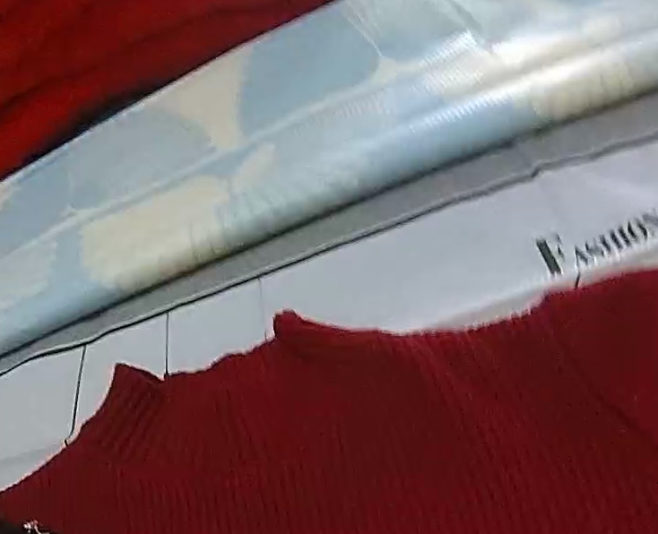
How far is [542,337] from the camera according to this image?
1.049 ft

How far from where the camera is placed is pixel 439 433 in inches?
11.70

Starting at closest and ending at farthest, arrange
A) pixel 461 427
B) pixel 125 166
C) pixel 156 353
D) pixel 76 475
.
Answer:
pixel 461 427 → pixel 76 475 → pixel 156 353 → pixel 125 166

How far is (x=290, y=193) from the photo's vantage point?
0.46 m

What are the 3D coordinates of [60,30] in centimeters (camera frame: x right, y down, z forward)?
(-24.0, -23.6, 58.1)

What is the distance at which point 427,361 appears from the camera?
0.33 meters

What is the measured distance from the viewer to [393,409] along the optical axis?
1.033 feet

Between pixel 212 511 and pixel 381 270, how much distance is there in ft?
0.57

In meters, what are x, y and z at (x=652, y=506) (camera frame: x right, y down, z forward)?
(0.140, 0.090, 0.245)

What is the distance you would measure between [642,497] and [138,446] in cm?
25.9

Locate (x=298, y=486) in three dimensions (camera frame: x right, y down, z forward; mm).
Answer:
(-12, 101, 300)

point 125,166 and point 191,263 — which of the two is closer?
point 191,263

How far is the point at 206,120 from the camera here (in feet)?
1.90

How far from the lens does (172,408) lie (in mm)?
367

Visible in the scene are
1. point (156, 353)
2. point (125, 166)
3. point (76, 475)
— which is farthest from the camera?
point (125, 166)

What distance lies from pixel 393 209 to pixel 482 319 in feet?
0.36

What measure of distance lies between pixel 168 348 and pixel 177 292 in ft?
0.16

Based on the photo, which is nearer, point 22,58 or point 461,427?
point 461,427

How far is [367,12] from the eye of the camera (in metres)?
0.60

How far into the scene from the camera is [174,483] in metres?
0.32

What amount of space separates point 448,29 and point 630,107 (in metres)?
0.18

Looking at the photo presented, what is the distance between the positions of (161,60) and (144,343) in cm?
33.4

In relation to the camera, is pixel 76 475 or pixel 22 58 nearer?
pixel 76 475
